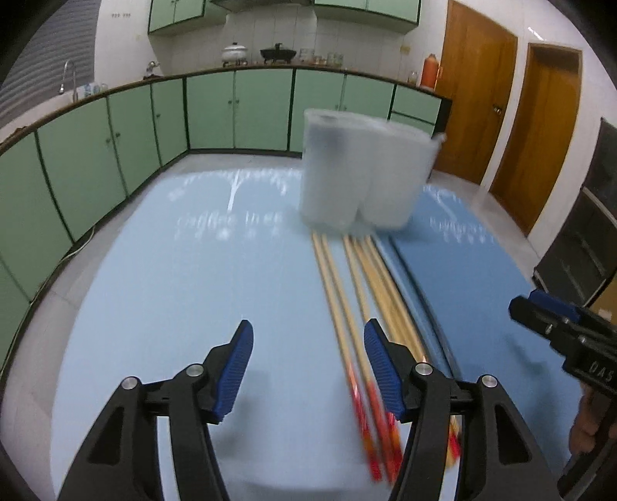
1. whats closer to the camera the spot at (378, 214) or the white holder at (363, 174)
The white holder at (363, 174)
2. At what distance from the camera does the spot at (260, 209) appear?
Approx. 280 millimeters
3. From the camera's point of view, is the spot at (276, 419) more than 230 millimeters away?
No
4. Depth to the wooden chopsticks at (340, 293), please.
Approx. 200 millimeters
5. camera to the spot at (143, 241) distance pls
Approx. 223 millimeters
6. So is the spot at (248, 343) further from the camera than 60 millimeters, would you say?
Yes
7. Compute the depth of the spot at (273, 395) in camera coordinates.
Approx. 134 millimeters
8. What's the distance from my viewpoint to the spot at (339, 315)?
Approx. 185 millimeters
